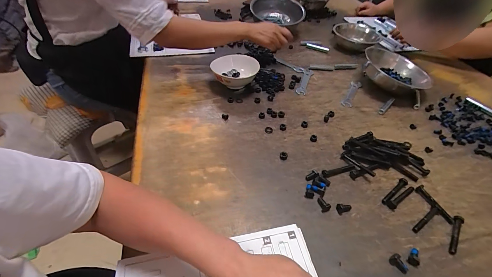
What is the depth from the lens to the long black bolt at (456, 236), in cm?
41.8
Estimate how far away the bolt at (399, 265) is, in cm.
37.5
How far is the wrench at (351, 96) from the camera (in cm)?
71.8
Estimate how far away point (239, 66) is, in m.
0.65
